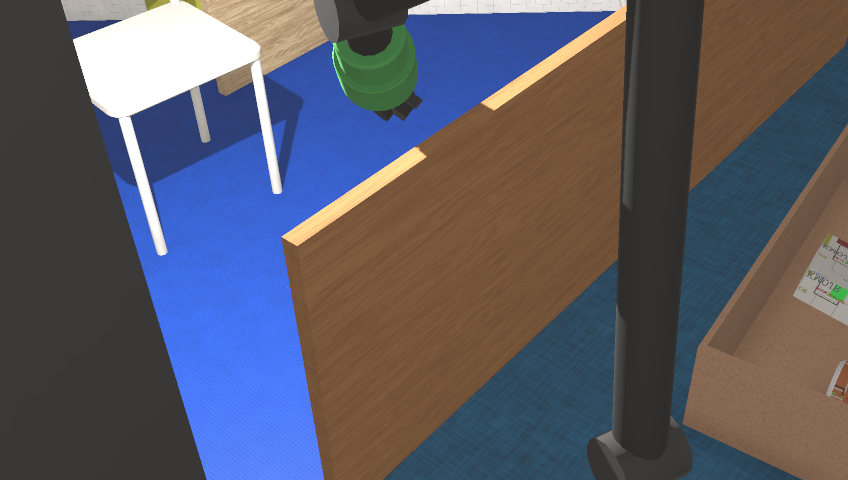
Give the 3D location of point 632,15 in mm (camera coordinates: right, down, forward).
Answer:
(125, -135, 578)

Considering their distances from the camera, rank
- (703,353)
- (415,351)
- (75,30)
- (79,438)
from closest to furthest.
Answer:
(703,353), (415,351), (79,438), (75,30)

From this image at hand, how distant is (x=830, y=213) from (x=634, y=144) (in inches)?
31.64

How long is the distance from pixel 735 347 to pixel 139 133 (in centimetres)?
234.4

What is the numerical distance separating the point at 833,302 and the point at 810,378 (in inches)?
5.11

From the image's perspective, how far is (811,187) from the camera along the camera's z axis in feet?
3.816

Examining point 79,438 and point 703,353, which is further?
point 79,438

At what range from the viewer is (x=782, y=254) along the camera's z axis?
115.6cm

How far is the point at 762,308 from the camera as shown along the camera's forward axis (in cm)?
117.3

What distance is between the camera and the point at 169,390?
1.725 meters

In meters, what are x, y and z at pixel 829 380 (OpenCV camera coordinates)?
(0.456, 0.158, 1.080)

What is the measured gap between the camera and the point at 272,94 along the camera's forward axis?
10.450 feet

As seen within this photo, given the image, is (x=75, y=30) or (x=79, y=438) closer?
(x=79, y=438)

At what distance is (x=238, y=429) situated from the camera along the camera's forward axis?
2.099m

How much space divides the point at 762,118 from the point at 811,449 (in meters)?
0.806

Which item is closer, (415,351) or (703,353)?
(703,353)

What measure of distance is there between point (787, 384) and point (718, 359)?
0.069 meters

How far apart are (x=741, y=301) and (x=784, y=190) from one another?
381 millimetres

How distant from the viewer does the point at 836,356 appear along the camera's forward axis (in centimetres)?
110.8

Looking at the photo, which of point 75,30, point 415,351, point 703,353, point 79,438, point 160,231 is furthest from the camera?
point 75,30

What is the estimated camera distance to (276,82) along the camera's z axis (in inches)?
127.74

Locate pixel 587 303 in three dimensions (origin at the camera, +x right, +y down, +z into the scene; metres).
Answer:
(0.203, 0.079, 1.197)

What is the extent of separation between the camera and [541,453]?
1.023 metres
